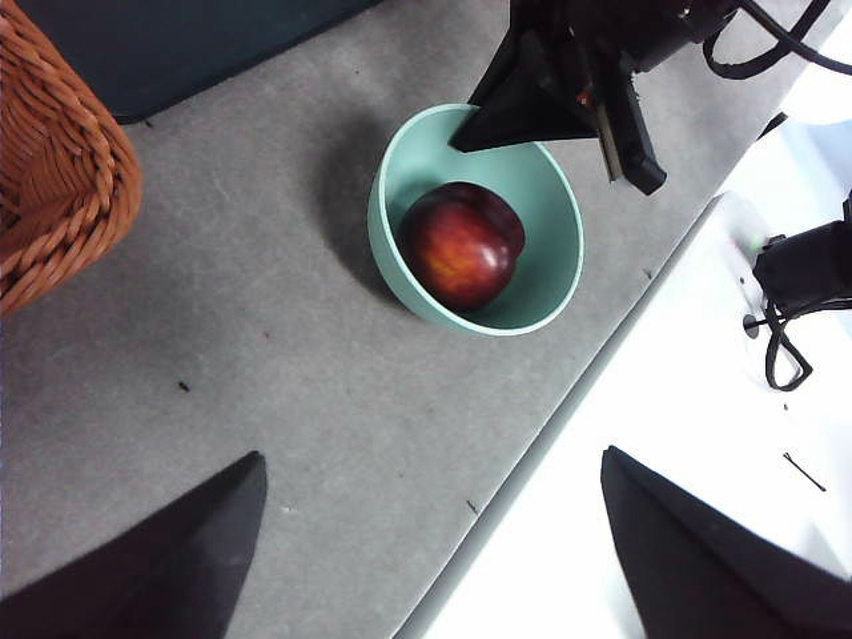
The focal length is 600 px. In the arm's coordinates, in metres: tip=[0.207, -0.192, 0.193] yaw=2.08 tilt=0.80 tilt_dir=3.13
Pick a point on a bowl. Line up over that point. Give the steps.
Bowl: at (421, 160)
Spot straight below the gripper: (262, 496)
Offset right in the image ≈ 0.065 m
Offset up in the image ≈ 0.173 m
Image right, in the arm's axes = (cos(yaw), sin(yaw)) = (cos(2.08), sin(2.08)) = (-0.487, 0.873)
Image up, in the arm's axes = (-sin(yaw), cos(yaw)) = (-0.873, -0.487)
Move = offset right × image right + offset up × image up = 0.065 × (-0.487, 0.873) + 0.173 × (-0.873, -0.487) = (-0.183, -0.028) m
Goal = tip + move = (0.207, -0.192) + (-0.183, -0.028) = (0.024, -0.220) m
Length of the move = √((-0.183)² + (-0.028)²) = 0.185 m
Lined up to begin with (within 0.02 m)? 0.185 ≥ 0.02, so no
